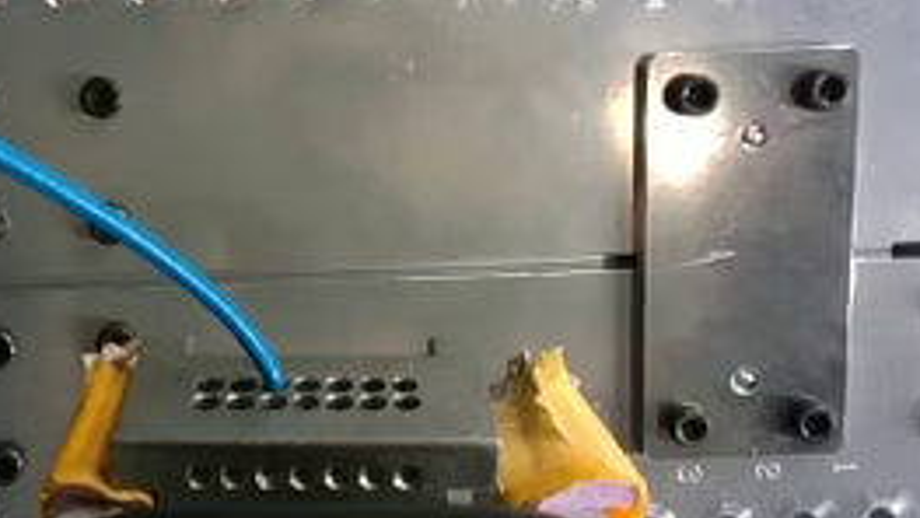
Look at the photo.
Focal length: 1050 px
- Measure the width of the bolted metal plate @ (743, 176) from the image. Round it. Write numbers in words.
- five centimetres
- The bolted metal plate @ (743, 176) — real length? Round it. Write numbers in words.
- ten centimetres
- In this picture, how far from the camera is the bolted metal plate @ (743, 176)? Round it. Write numbers in words.
- twenty-five centimetres
